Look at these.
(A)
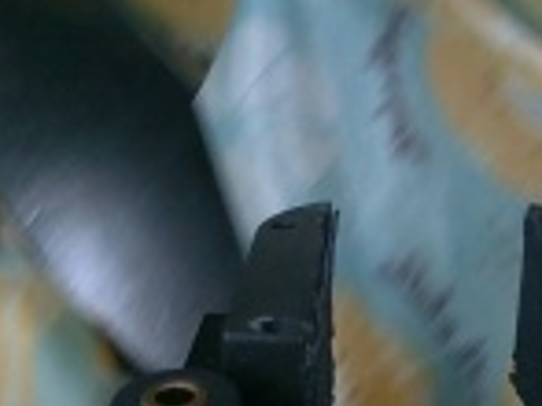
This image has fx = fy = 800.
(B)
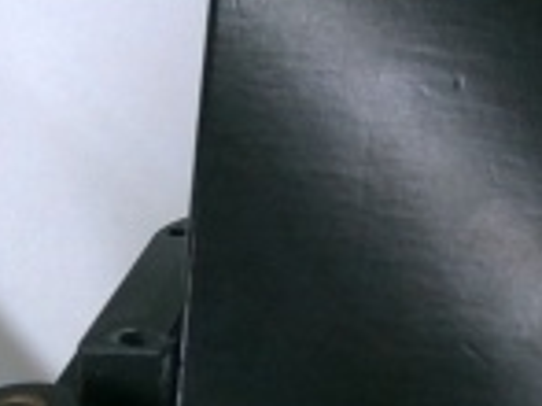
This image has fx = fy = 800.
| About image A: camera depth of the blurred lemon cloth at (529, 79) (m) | 0.20 |
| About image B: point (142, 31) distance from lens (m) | 0.15 |
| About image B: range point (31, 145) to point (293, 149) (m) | 0.09 |
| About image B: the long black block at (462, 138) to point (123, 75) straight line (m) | 0.09 |
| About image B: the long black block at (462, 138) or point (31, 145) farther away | point (31, 145) |
